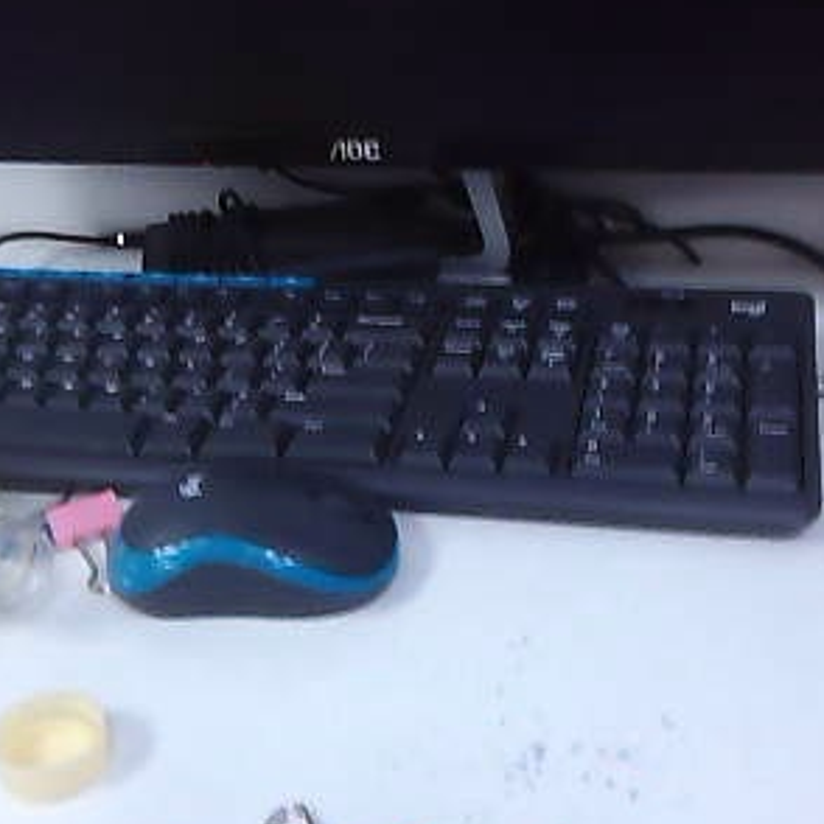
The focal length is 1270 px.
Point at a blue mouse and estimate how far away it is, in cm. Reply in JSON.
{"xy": [225, 542], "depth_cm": 40.4}
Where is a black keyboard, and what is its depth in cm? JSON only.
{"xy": [618, 407], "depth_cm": 46.7}
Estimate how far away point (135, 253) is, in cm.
71.3
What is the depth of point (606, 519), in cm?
43.6
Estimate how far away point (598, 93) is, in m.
0.508
